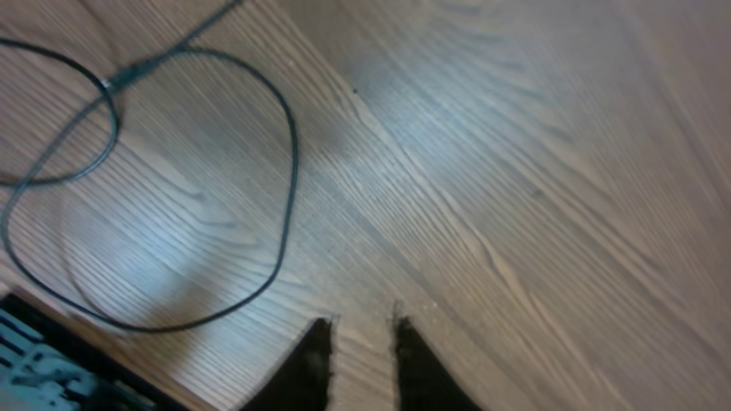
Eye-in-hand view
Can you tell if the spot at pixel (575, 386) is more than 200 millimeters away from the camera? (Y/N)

Y

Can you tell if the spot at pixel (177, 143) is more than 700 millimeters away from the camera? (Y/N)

N

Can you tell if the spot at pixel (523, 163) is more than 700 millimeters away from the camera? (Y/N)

N

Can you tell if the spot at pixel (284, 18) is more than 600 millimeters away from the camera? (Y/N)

N

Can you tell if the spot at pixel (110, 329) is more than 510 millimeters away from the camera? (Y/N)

N

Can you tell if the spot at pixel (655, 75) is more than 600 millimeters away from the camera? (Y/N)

N

